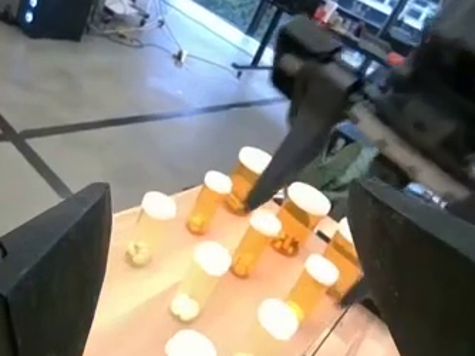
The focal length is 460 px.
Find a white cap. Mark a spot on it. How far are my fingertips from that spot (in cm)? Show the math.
Where the fingertips would meet: at (229, 202), depth: about 11.0 cm
White cap: at (189, 349), depth: about 25.7 cm
Forward = object depth - fingertip depth = 25.7 - 11.0 = 14.7 cm
Right of the fingertips: about -0.8 cm
Down from the fingertips: about 10.9 cm
Straight-line distance = sqrt(forward^2 + right^2 + down^2) = sqrt(14.7^2 + (-0.8)^2 + 10.9^2) = 18.3 cm
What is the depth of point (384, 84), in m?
0.240
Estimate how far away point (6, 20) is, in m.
3.519
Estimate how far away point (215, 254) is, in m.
0.337
